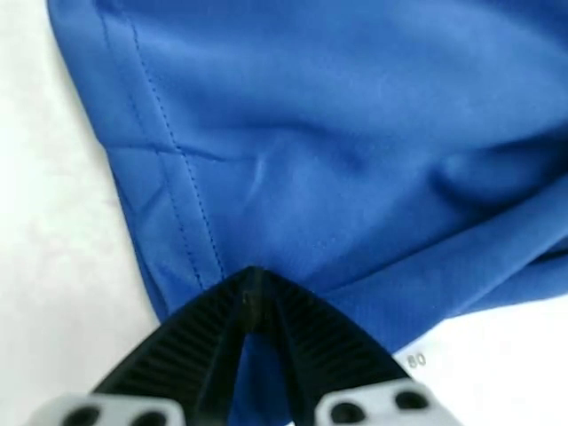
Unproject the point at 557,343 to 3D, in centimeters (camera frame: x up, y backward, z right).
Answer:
(-4.0, -12.3, 8.4)

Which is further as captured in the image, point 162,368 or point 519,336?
point 519,336

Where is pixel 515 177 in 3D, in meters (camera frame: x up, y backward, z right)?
(0.011, -0.122, 0.070)

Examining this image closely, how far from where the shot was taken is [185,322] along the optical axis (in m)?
0.097

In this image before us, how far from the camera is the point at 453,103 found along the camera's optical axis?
0.119m

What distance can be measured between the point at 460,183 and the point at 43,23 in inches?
5.52

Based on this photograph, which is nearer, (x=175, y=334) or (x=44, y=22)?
(x=175, y=334)

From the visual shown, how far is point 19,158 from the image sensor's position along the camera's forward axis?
0.130m

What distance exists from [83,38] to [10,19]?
31 millimetres

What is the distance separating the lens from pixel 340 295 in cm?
12.6

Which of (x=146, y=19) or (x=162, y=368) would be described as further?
(x=146, y=19)

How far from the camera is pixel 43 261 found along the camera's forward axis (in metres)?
0.135

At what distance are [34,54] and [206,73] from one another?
59 mm

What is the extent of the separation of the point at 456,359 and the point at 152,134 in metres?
0.118

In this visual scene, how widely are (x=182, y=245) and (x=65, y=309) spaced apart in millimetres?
49

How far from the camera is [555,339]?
0.123 m

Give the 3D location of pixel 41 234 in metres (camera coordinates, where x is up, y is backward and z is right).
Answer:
(-0.007, -0.133, -0.080)

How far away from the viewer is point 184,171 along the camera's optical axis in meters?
0.125

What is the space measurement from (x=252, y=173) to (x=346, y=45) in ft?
0.154

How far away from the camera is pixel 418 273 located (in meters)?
0.122

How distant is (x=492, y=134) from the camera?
0.394ft
